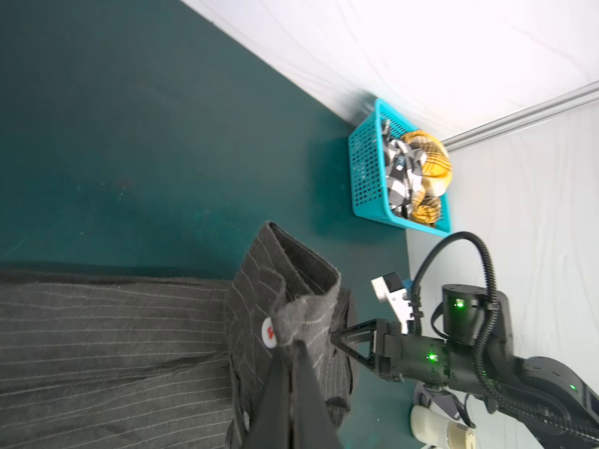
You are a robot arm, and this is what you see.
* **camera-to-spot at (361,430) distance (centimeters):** 48
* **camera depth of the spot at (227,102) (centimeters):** 39
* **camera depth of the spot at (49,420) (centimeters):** 21
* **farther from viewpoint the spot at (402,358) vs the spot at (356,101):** spot at (356,101)
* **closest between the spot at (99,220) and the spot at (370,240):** spot at (99,220)
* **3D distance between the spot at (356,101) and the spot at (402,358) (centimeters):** 50
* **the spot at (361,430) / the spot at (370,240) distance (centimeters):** 35
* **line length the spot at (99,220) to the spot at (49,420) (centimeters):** 17
